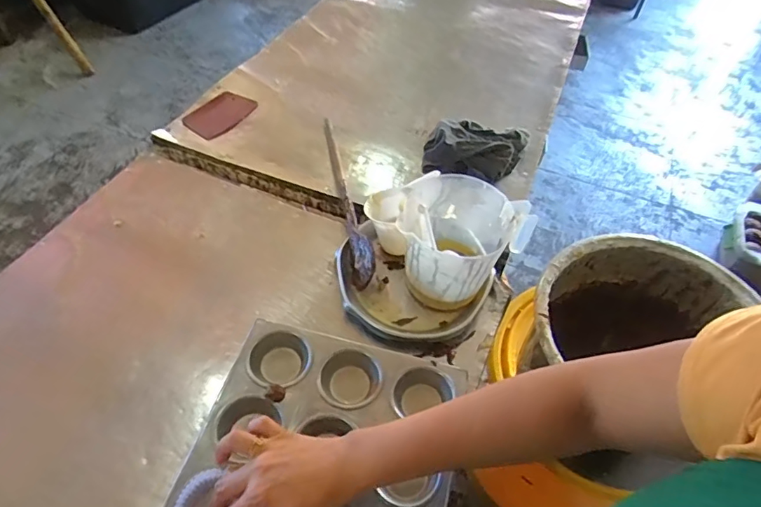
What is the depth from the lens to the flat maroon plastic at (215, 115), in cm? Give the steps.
Edges: (194, 133), (250, 98)
True size parallel to the image plane: about 11.6 cm
Apparent size = sqrt((250 - 194)^2 + (133 - 98)^2) = 66 px
Focal length: about 500 px
Distance from the camera = focal length * true size / apparent size = 500 * 11.6 / 66 = 87.9 cm
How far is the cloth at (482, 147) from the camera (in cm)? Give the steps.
Edges: (424, 143), (520, 158)
True size parallel to the image plane: about 16.4 cm
Apparent size = sqrt((520 - 424)^2 + (158 - 143)^2) = 97 px
Distance from the camera = focal length * true size / apparent size = 500 * 16.4 / 97 = 84.5 cm
